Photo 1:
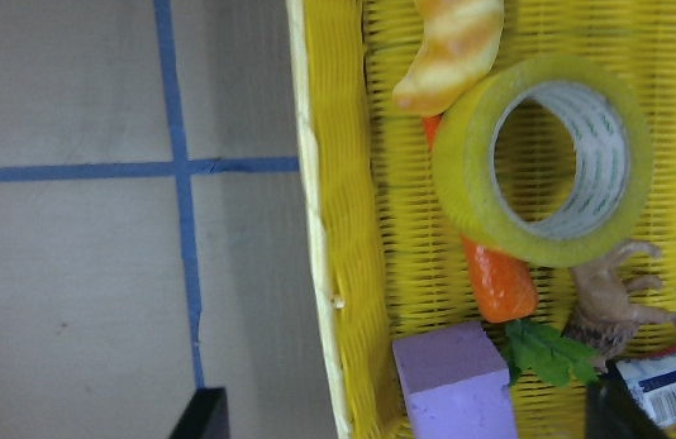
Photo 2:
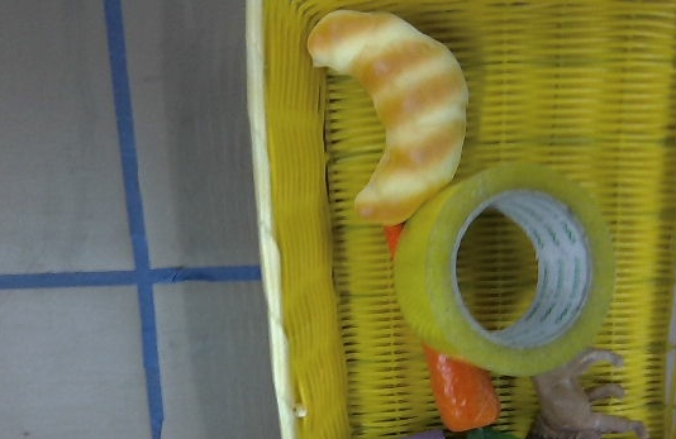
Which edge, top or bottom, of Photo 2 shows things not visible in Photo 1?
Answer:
top
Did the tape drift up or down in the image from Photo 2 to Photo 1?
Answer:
up
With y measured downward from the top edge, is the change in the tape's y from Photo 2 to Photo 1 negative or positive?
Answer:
negative
